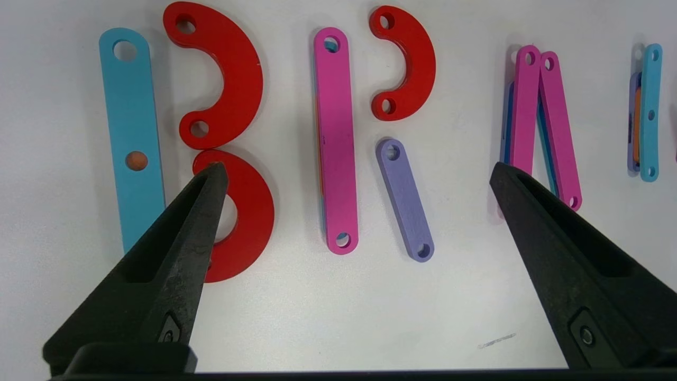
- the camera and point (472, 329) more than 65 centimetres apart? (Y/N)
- N
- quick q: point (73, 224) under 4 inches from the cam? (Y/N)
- N
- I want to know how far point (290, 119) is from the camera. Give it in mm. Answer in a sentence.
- The estimated depth of point (290, 119) from the camera is 197 millimetres.
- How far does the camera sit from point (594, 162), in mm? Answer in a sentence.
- Relative to the camera, point (594, 162) sits at a depth of 295 millimetres.
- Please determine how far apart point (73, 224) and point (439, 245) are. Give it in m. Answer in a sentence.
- In the real scene, point (73, 224) and point (439, 245) are separated by 0.219 metres, point to point.
